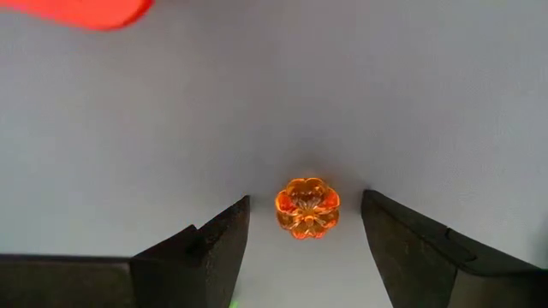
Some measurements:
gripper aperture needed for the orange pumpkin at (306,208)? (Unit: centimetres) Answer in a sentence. That'd be about 2.3 centimeters.
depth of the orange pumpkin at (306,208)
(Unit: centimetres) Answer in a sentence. Its depth is about 10.0 centimeters.
